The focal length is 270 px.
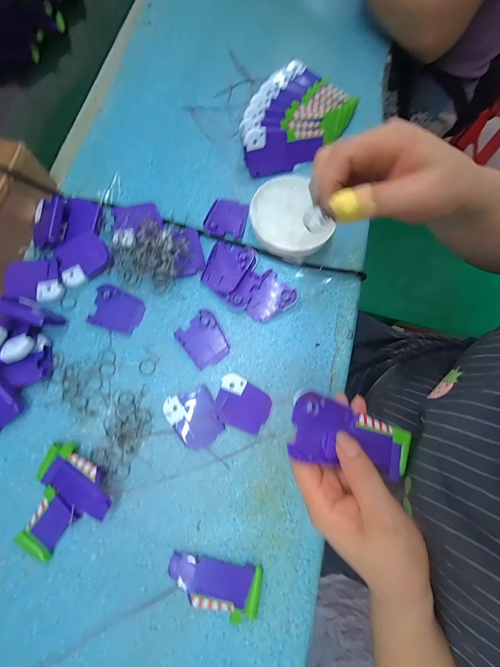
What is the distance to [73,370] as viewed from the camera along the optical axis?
300mm

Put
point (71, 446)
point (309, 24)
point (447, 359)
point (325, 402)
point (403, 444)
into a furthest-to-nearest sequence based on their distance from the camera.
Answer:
1. point (309, 24)
2. point (447, 359)
3. point (71, 446)
4. point (403, 444)
5. point (325, 402)

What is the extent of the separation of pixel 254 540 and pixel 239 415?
0.122 m

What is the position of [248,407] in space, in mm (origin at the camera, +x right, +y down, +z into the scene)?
(-2, 82, 298)

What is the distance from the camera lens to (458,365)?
10.45 inches

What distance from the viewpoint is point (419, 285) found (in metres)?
0.626

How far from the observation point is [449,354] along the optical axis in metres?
0.365

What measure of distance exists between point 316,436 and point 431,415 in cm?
11.3

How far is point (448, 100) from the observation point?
21.69 inches

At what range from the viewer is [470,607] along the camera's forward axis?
17.7cm

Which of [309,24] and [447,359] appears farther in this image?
[309,24]

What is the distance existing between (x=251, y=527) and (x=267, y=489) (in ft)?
0.126

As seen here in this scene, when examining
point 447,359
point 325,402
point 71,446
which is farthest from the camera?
point 447,359

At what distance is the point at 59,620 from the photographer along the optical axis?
252 mm

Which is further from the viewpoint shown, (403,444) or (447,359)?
(447,359)

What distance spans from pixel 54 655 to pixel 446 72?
100.3 cm

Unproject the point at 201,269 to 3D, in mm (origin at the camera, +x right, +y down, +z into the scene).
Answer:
(-61, -79, 333)

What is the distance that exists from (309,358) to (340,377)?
0.041 metres

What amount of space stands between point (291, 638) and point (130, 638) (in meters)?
0.150

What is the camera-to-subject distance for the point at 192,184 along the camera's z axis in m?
0.371

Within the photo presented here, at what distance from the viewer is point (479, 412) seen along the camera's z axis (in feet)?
0.676

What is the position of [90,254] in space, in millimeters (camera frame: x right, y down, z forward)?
(-188, -94, 315)

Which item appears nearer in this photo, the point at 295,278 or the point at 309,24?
the point at 295,278
